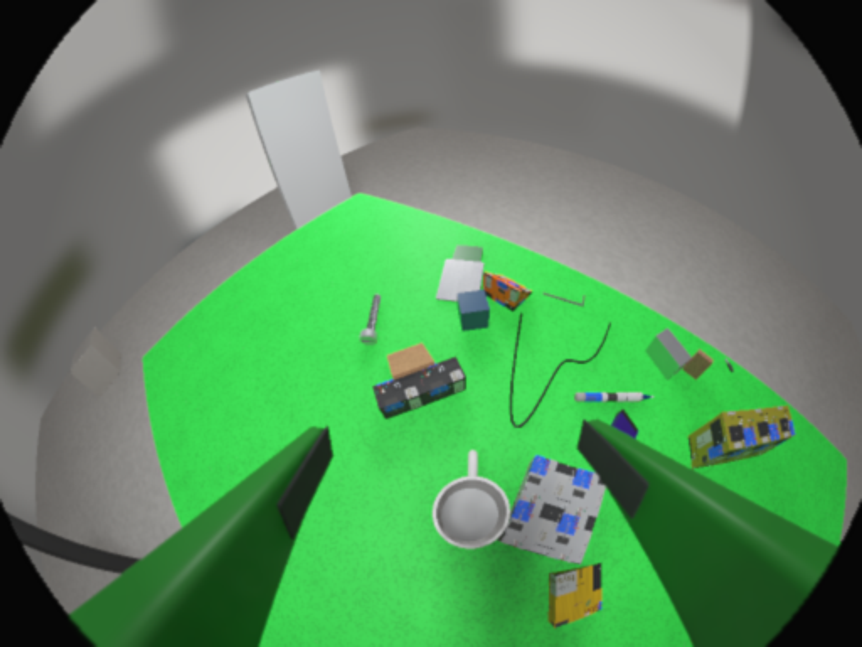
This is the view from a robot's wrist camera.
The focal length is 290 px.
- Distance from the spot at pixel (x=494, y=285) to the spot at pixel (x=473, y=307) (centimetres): 7.1 centimetres
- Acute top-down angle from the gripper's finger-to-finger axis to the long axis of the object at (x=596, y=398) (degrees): 10°
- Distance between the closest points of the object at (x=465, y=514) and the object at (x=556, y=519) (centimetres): 0.7 centimetres
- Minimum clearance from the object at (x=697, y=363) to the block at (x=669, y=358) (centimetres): 1.1 centimetres
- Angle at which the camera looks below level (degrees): 50°
